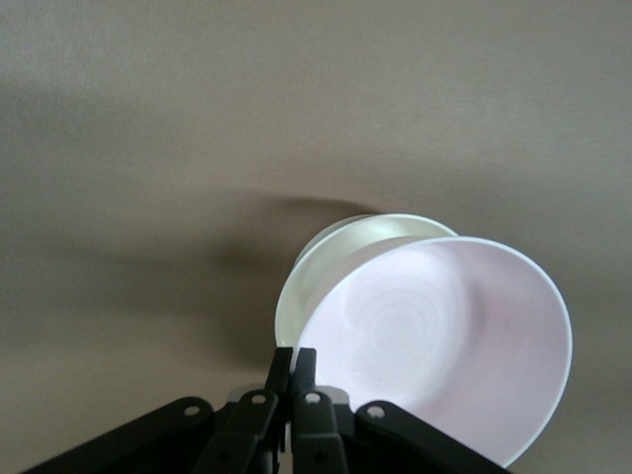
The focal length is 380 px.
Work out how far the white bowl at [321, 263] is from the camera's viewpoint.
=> Around 0.20 m
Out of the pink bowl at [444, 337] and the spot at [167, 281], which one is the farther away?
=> The spot at [167, 281]
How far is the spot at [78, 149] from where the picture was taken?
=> Around 0.19 m
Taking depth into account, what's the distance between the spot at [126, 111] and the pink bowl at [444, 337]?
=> Around 0.19 m
